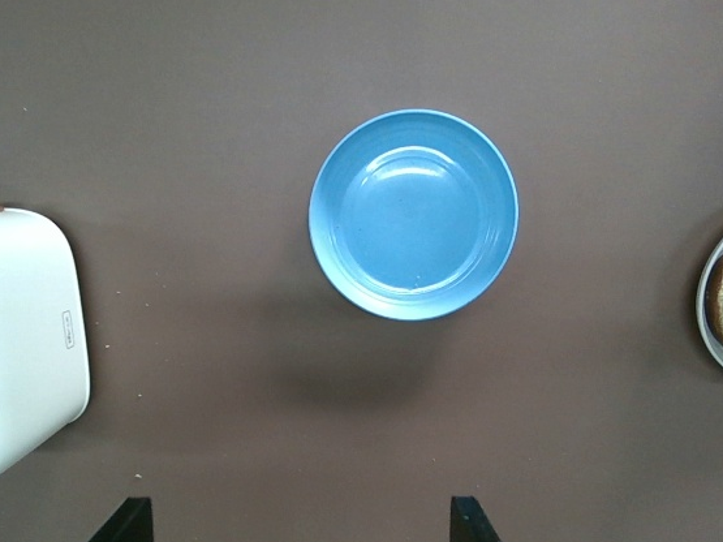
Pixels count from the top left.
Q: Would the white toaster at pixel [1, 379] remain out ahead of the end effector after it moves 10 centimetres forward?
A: Yes
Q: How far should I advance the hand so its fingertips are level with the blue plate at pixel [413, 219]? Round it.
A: Approx. 35 centimetres
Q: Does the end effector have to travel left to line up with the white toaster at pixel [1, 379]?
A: Yes
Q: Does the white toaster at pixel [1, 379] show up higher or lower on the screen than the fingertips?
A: Higher
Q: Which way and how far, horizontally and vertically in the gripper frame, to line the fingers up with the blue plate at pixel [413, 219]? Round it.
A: Right 9 centimetres; up 13 centimetres
